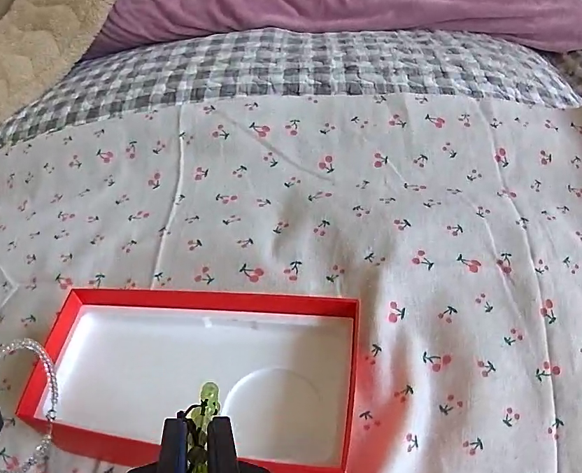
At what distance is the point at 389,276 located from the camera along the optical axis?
281 millimetres

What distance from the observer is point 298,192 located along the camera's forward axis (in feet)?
1.173

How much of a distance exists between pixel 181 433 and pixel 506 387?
21.3 centimetres

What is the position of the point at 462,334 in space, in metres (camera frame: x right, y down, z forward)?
(0.111, 0.056, 0.256)

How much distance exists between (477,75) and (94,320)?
1.445 feet

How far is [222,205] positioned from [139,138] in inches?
4.75

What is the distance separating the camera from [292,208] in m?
0.345

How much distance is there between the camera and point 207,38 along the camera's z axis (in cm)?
53.1

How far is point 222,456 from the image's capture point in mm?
91

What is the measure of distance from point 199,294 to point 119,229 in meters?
0.154

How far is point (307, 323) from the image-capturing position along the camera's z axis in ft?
0.762

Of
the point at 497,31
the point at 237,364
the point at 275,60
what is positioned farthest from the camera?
the point at 497,31

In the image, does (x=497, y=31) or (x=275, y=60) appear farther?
(x=497, y=31)

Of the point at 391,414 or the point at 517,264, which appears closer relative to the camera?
the point at 391,414

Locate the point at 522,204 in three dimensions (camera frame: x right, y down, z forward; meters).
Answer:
(0.191, -0.034, 0.319)

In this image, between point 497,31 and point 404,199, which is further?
point 497,31

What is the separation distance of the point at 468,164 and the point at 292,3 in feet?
1.152

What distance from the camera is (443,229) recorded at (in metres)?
0.303

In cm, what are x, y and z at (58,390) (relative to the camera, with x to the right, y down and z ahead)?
(-13.6, 8.8, 21.6)

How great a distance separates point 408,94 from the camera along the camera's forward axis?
386 millimetres

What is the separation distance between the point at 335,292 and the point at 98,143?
282mm

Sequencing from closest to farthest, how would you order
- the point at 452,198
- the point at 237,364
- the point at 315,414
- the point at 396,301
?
1. the point at 315,414
2. the point at 237,364
3. the point at 396,301
4. the point at 452,198

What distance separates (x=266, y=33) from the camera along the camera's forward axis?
0.527 m
